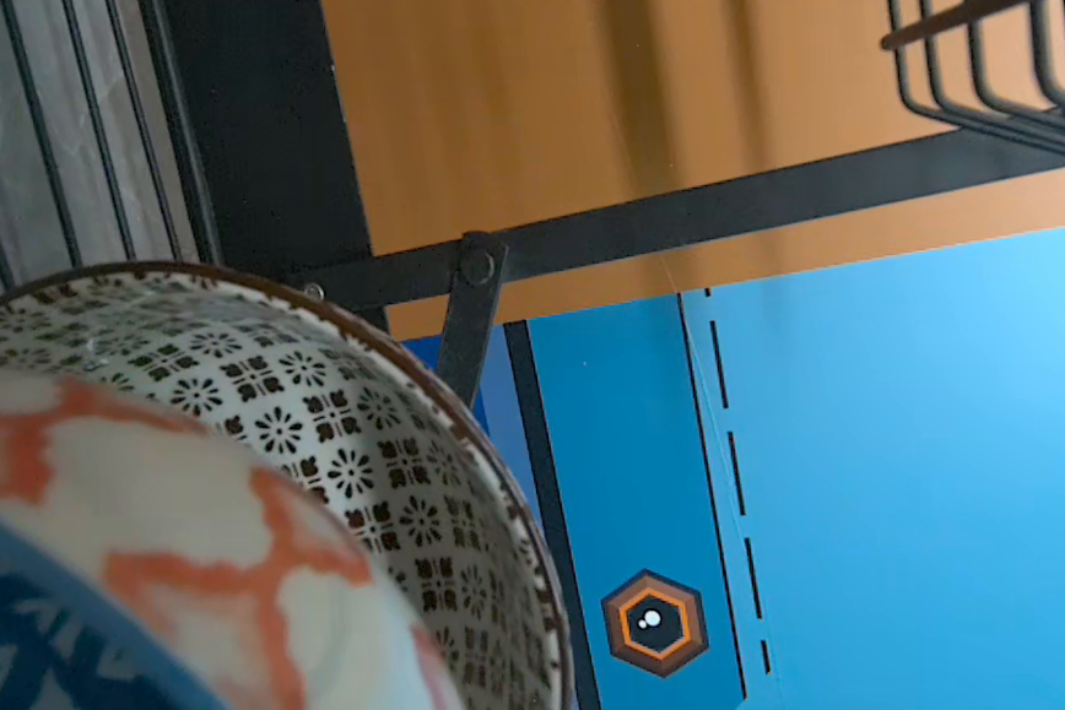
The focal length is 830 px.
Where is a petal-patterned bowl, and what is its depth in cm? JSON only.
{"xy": [200, 337], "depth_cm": 13.4}
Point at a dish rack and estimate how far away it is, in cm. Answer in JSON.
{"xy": [144, 123], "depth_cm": 22.1}
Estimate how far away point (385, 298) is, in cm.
21.2
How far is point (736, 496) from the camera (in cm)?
34.8
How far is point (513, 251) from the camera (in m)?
0.205
